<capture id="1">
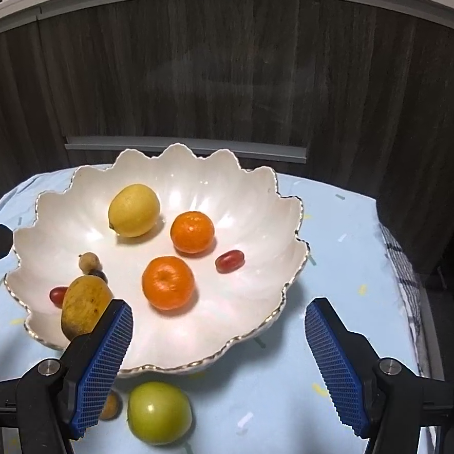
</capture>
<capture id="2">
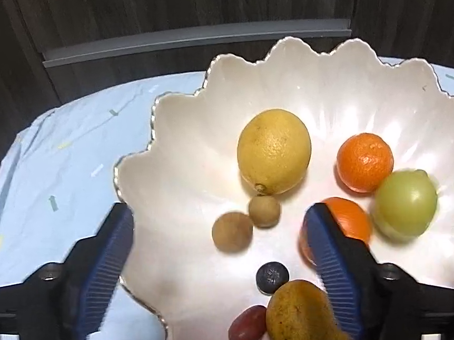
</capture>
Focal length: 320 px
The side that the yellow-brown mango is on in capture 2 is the right.
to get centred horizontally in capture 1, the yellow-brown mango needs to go right.
